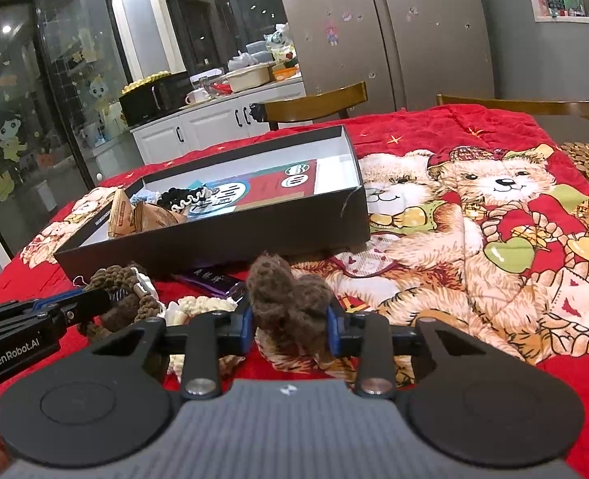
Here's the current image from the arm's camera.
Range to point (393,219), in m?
In camera coordinates, point (393,219) has a depth of 0.239 metres.
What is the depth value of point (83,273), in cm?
Point (83,273) has a depth from the camera of 25.4 centimetres.
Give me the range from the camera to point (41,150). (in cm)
The distance from the camera to point (41,150) is 128.6 centimetres.
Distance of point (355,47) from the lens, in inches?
The range from the camera to point (355,47) is 43.5 inches.
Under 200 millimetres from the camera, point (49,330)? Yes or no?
Yes.
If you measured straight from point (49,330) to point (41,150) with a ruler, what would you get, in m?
Taking depth into account, point (49,330) and point (41,150) are 1.913 metres apart.
